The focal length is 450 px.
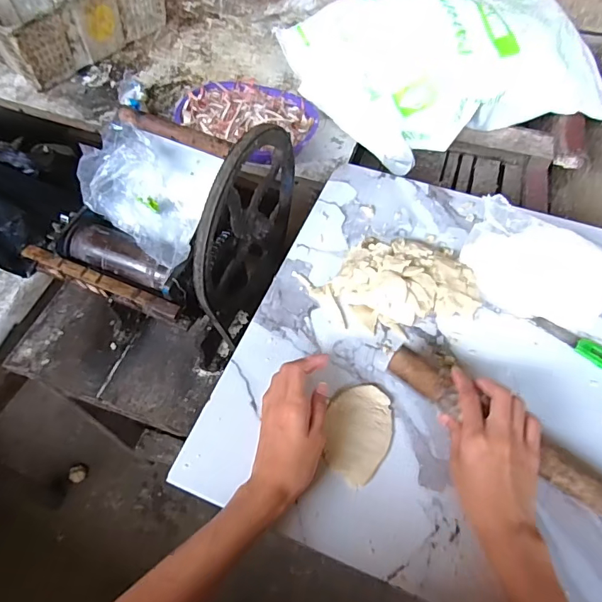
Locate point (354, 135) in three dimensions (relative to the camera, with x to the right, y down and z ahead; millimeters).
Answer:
(120, -371, 1009)

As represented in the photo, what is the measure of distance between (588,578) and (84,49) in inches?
54.57

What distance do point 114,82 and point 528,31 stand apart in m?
0.96

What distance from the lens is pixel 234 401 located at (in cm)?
48.0

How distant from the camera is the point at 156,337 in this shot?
2.488 feet

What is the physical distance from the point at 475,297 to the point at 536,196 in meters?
0.73

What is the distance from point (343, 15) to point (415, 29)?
0.520 ft

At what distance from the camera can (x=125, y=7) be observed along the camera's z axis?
1.15 m

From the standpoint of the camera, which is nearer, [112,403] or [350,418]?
[350,418]

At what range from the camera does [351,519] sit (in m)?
0.42

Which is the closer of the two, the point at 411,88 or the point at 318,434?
the point at 318,434

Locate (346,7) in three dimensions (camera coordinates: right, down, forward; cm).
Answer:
(9.9, -63.0, 96.2)

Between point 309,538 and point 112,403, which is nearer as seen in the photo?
point 309,538

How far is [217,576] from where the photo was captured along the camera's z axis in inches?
13.50

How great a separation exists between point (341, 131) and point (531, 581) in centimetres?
91.8

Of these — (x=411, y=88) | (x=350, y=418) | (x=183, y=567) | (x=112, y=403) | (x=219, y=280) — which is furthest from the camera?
(x=411, y=88)

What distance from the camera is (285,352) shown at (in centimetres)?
51.3

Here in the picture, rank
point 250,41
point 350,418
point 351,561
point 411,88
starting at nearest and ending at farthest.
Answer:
1. point 351,561
2. point 350,418
3. point 411,88
4. point 250,41

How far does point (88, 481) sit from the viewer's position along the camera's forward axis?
1.22 metres

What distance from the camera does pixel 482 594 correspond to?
1.243 feet

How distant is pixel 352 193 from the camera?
0.65m

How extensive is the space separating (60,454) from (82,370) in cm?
70.6

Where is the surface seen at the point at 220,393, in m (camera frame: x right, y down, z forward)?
(-0.086, 0.099, 0.486)
